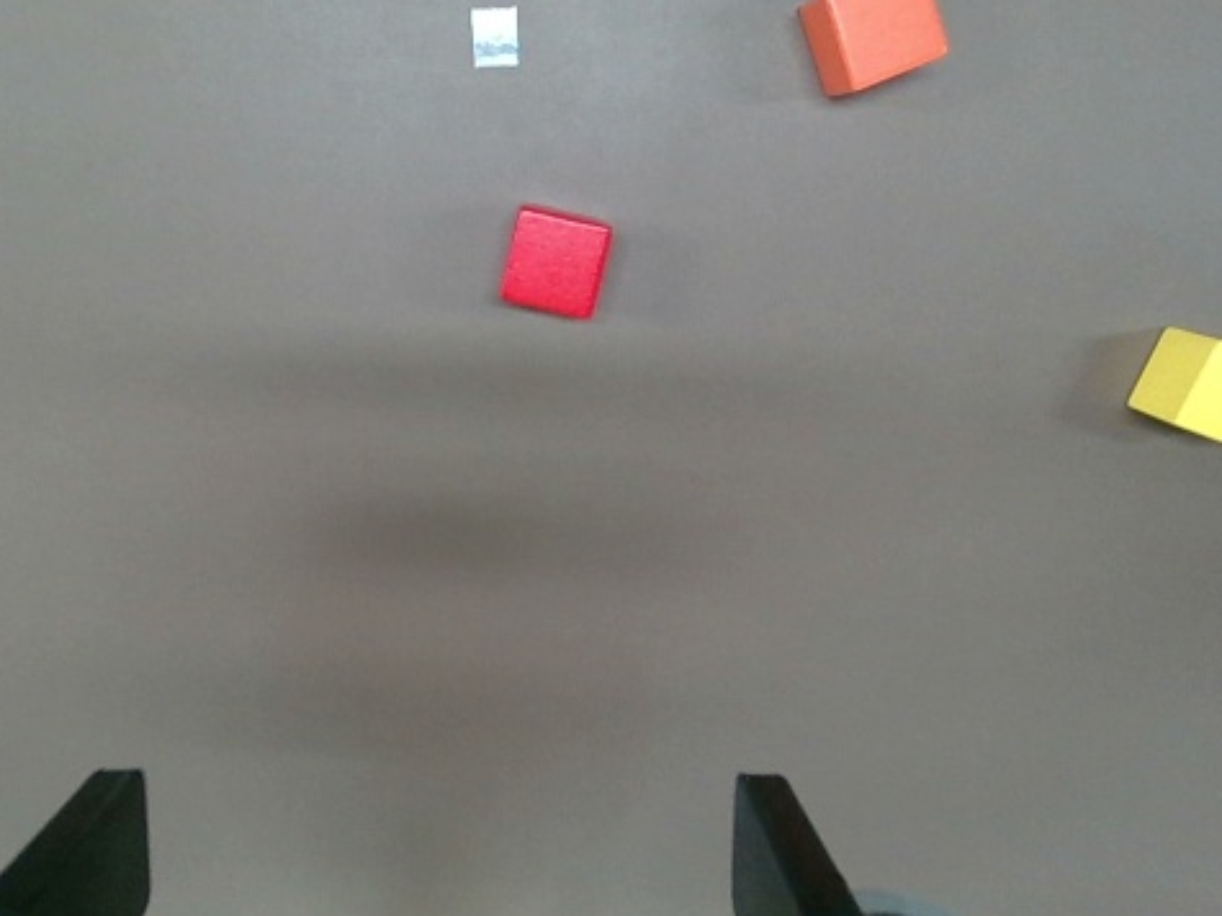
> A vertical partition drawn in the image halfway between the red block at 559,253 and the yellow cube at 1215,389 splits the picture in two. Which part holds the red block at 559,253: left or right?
left
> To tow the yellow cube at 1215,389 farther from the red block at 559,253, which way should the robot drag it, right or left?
right
